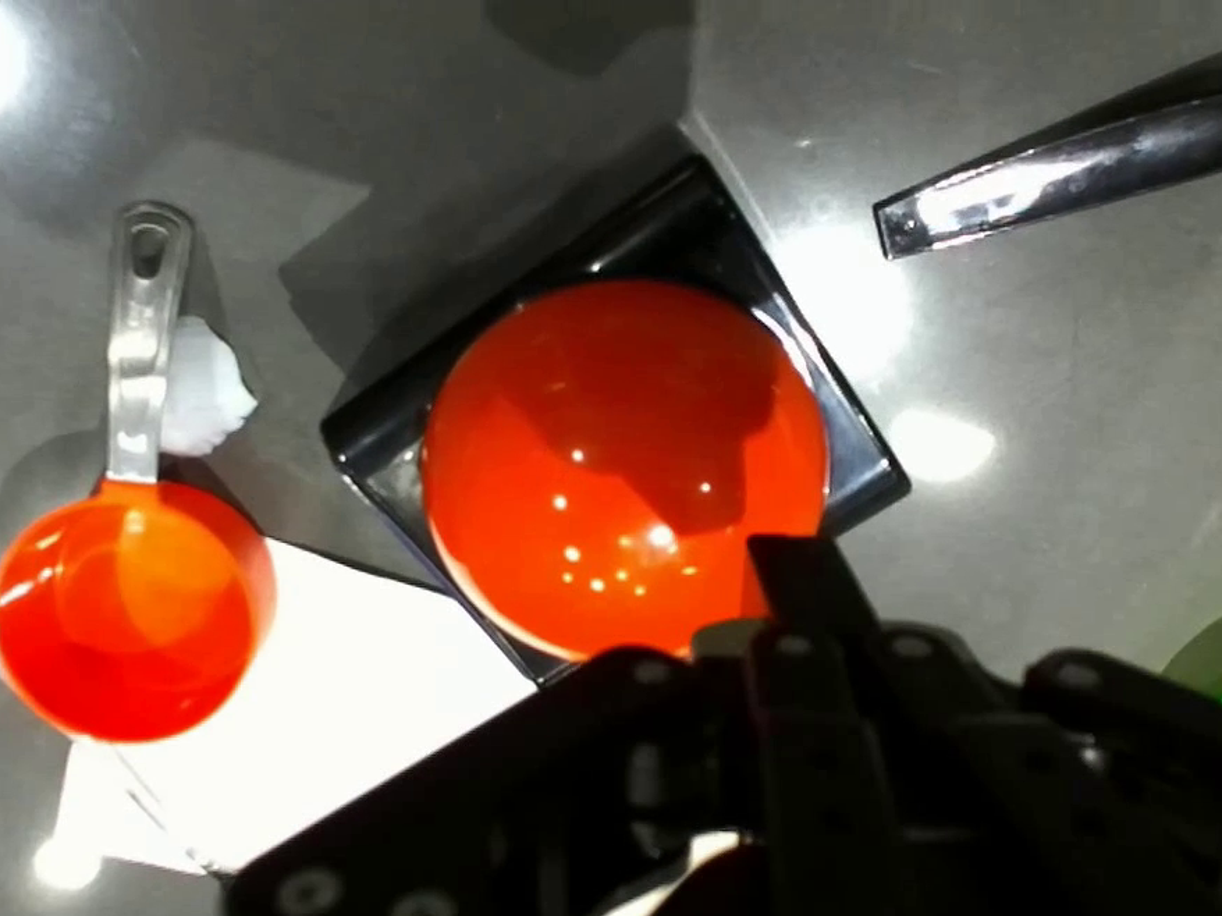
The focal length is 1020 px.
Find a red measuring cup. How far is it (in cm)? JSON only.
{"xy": [135, 620], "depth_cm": 32.7}
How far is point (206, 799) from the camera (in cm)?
37.0
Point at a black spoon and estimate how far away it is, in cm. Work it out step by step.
Pixel: (1172, 149)
Endpoints: (1185, 102), (1209, 172)
Size in the image = √((1209 - 1185)² + (172 - 102)²) = 74 px
Real size ≈ 1.9 cm
Depth = focal length × real size / size in the image = 1020 × 1.9 / 74 = 26.2 cm
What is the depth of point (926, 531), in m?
0.33
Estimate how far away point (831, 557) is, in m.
0.16
